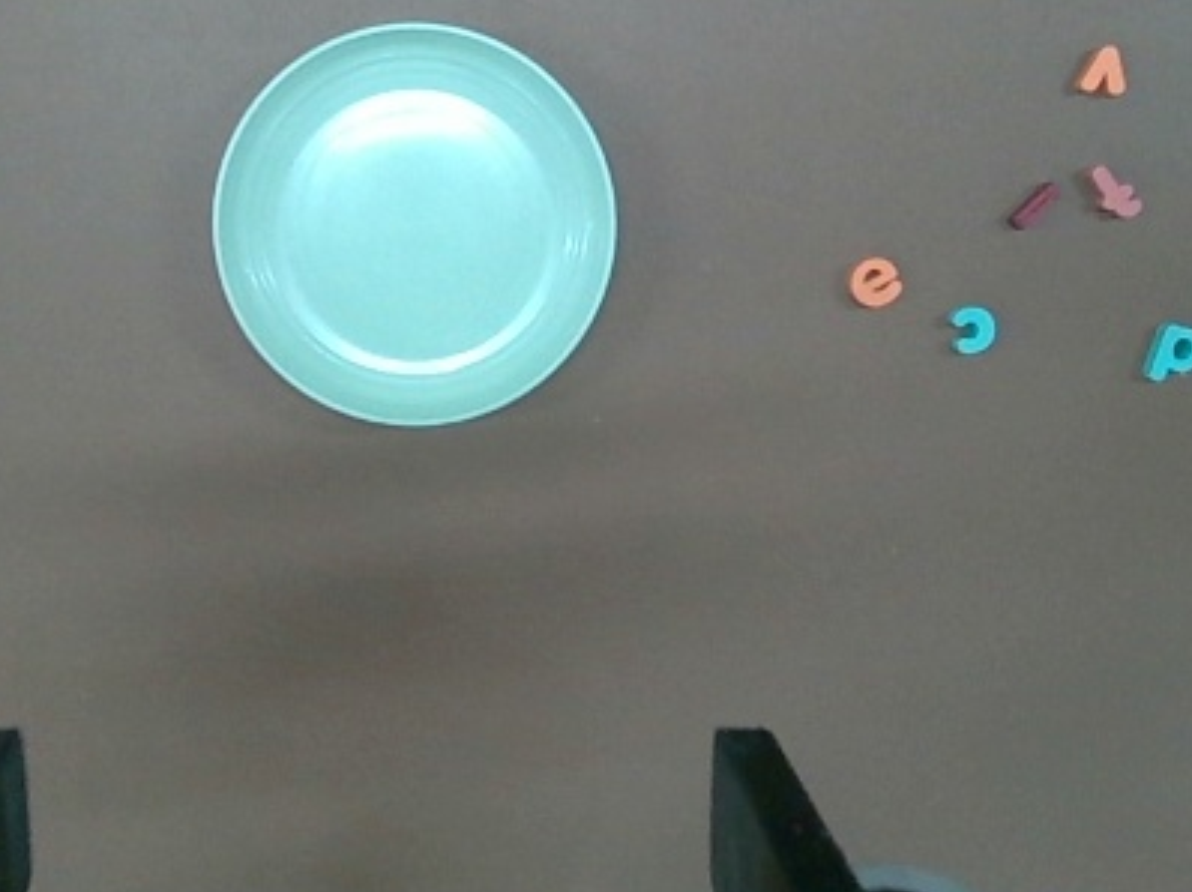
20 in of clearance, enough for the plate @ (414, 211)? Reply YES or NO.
YES.
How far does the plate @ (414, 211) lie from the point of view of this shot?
23.1 in.
